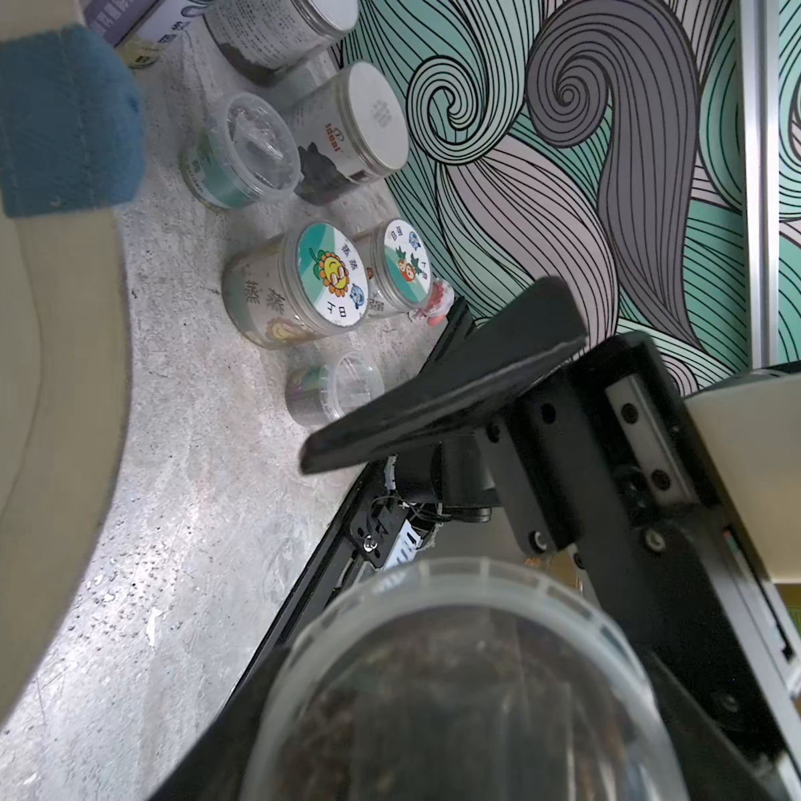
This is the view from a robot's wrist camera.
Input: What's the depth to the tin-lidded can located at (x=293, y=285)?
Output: About 323 mm.
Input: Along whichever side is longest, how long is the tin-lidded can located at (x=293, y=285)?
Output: About 112 mm.
